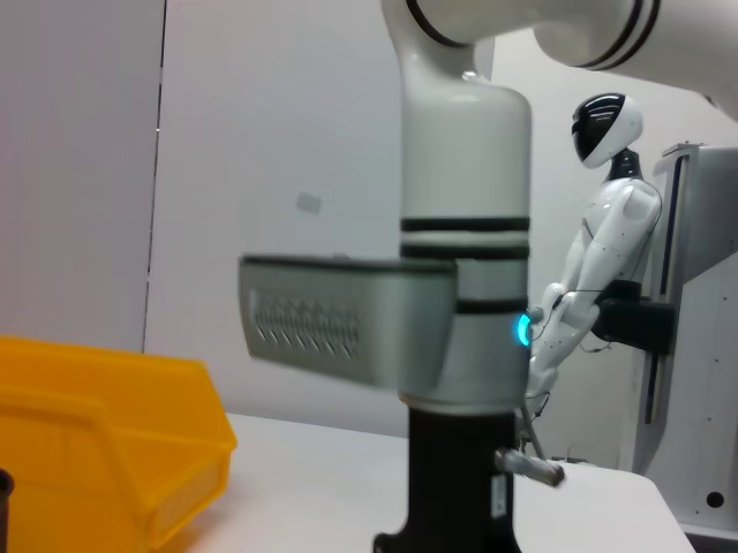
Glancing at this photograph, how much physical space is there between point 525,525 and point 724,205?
1.542 meters

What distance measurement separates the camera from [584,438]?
242.6cm

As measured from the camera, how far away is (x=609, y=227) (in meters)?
1.906

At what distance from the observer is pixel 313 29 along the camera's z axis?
856 mm

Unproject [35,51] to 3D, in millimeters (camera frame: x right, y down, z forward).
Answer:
(-299, -209, 649)

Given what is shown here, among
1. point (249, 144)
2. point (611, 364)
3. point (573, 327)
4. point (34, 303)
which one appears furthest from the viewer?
point (611, 364)

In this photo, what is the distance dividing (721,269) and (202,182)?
1.515 metres

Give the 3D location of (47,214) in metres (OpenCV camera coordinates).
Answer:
(-0.304, -0.063, 0.688)

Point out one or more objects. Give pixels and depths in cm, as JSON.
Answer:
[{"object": "yellow bin", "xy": [104, 426], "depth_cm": 42.6}]

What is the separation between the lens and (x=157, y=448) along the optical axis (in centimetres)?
55.9

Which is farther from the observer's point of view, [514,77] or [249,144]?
[514,77]

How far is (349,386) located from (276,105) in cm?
35.8

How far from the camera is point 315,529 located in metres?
0.558

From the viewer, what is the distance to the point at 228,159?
2.867 feet

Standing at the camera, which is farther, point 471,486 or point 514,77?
point 514,77

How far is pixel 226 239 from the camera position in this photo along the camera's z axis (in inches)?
34.59

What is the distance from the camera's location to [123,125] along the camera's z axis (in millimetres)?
810

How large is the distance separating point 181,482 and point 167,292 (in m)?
0.454
